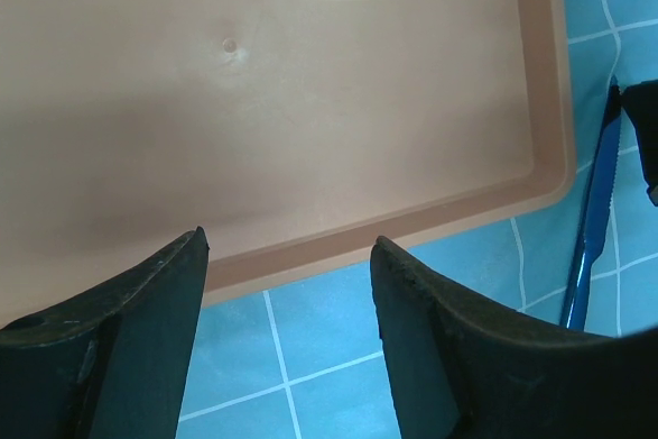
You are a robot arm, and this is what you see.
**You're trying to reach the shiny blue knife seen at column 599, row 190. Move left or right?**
right

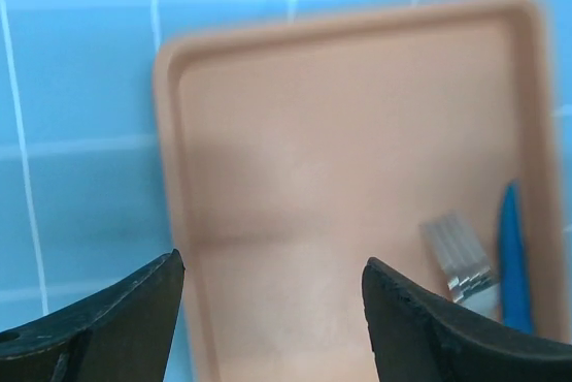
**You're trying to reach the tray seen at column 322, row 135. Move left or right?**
right

